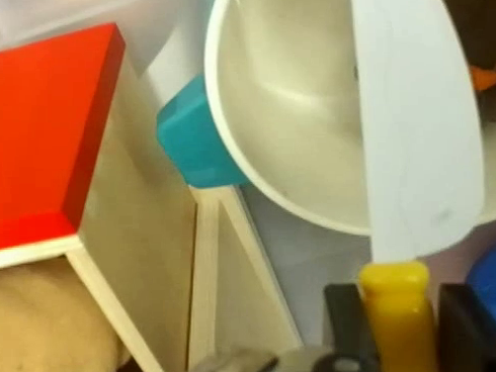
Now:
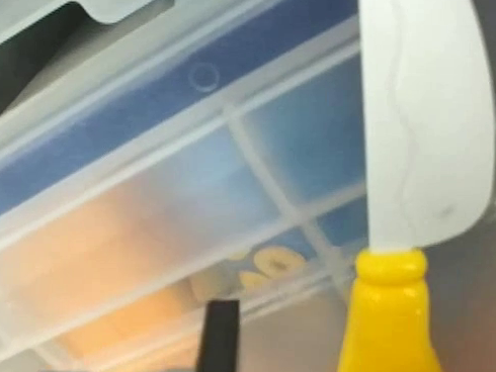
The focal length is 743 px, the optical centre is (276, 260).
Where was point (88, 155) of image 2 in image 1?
out of view
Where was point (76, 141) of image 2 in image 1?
out of view
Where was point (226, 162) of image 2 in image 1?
out of view
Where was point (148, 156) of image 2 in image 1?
out of view
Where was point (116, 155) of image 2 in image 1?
out of view
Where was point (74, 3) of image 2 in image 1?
out of view
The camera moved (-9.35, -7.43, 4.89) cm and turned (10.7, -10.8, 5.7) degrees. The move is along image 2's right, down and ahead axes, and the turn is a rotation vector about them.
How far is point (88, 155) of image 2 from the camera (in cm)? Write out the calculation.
Match in image 1: out of view, so can't triangulate
Depth by eye ≈ 16.7 cm
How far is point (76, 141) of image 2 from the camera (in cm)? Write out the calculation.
Match in image 1: out of view, so can't triangulate
Depth by eye ≈ 16.5 cm
